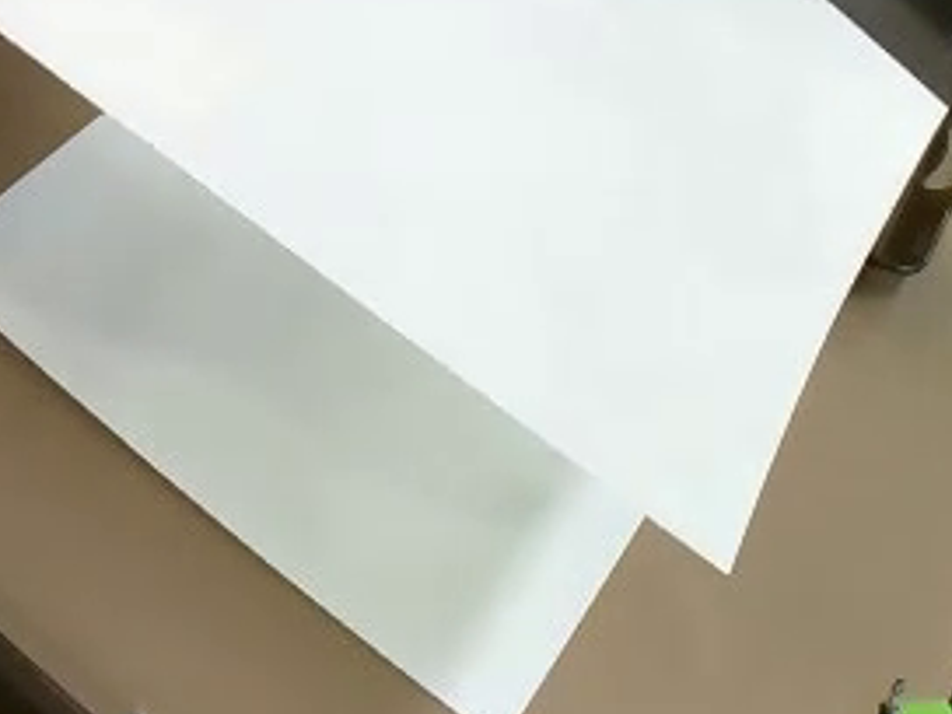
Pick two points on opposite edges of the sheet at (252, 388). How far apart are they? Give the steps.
Physical size ~ 29.7 cm
Endpoints: (0, 196), (573, 633)
Apparent size = sqrt((573 - 0)**2 + (633 - 196)**2) = 721 px
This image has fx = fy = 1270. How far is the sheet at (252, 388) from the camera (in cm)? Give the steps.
Distance from the camera = focal length * physical size / apparent size = 1270 * 29.7 / 721 = 52.3 cm
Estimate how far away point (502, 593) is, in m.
0.51
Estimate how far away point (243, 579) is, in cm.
46.6
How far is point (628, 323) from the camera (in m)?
0.39
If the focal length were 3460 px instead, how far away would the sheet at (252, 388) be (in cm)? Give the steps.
Distance from the camera = focal length * physical size / apparent size = 3460 * 29.7 / 721 = 142.5 cm
